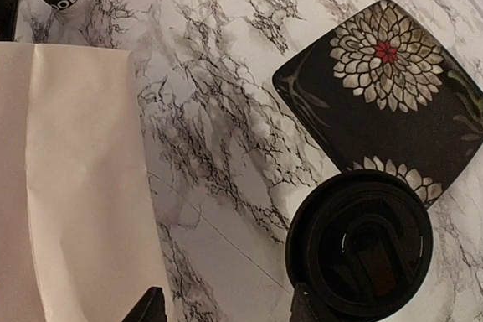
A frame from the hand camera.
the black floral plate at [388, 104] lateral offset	Right by 16.5 cm
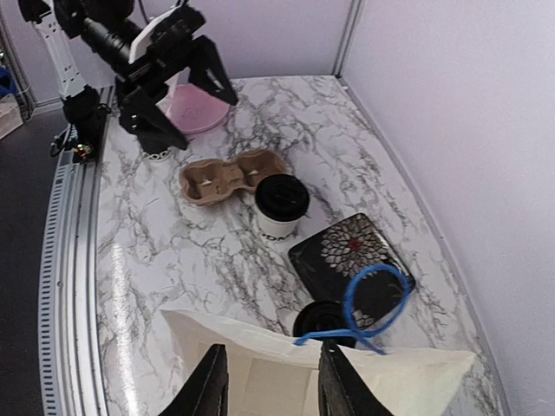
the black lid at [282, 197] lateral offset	Right by 1.9 cm
